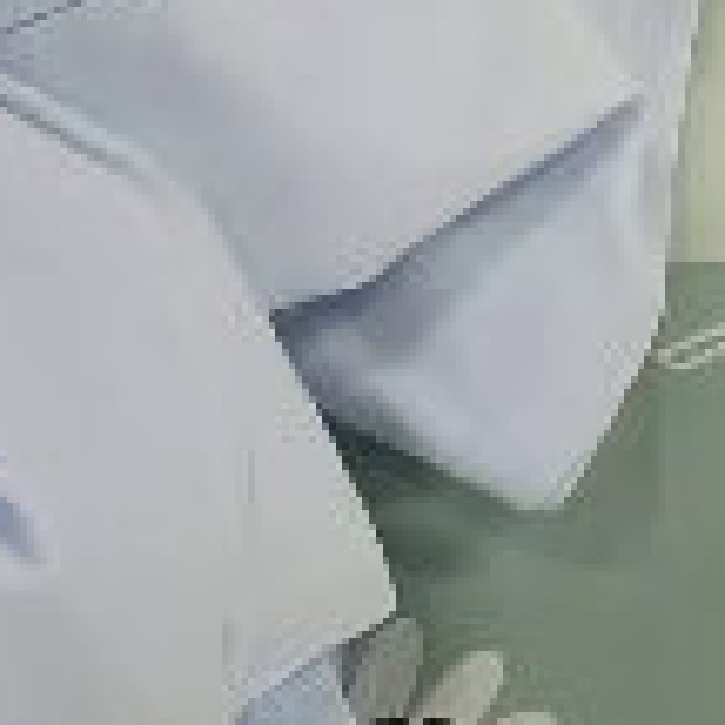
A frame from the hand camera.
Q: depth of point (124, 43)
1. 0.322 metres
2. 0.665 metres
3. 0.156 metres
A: 1
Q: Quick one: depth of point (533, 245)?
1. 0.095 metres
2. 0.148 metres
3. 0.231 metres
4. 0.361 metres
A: 4
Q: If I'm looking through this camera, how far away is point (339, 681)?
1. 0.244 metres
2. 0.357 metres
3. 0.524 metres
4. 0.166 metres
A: 2
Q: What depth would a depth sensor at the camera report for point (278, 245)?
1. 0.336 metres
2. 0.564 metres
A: 1
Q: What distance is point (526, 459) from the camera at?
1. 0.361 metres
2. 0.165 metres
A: 1
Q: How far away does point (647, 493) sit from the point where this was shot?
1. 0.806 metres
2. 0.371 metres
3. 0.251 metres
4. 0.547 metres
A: 2
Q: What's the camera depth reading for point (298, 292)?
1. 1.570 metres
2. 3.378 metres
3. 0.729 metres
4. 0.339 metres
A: 4
